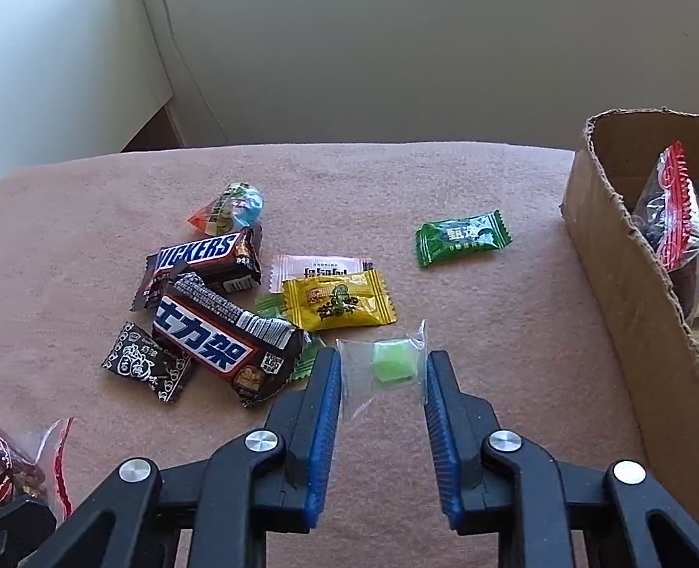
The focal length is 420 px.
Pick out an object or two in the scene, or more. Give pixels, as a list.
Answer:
- clear green-candy wrapper (385, 371)

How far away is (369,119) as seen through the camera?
0.66 meters

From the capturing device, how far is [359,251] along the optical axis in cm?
21.0

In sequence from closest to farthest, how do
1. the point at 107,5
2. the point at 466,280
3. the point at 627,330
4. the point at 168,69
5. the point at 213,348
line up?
1. the point at 627,330
2. the point at 213,348
3. the point at 466,280
4. the point at 107,5
5. the point at 168,69

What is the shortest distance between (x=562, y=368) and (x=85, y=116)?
2.199 feet

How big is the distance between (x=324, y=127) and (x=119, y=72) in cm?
37.9

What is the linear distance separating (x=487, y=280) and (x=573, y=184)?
6.3 cm

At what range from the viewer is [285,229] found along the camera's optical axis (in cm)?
22.8

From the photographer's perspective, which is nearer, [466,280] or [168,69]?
[466,280]

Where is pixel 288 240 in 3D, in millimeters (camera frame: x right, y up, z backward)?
(-33, 23, -223)

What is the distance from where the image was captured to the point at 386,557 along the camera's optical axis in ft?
0.40

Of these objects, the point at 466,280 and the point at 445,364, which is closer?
the point at 445,364

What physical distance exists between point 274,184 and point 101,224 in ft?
0.43

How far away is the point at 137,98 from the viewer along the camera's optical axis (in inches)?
24.12

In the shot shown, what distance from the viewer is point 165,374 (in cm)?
17.6

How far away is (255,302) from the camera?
19.8 cm

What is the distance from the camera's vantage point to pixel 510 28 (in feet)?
1.61

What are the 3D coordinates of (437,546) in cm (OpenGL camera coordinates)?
(2.9, -9.1, -12.1)
